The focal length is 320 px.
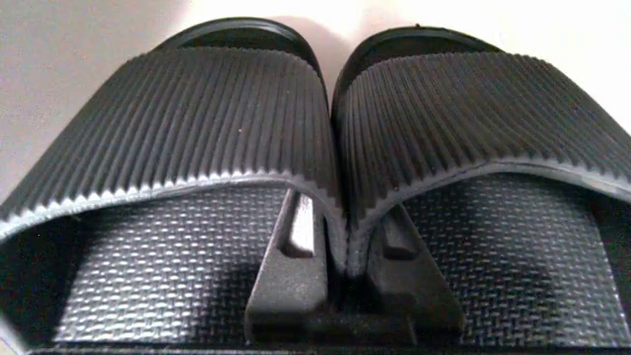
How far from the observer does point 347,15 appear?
0.283 meters

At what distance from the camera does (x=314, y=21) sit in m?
0.279
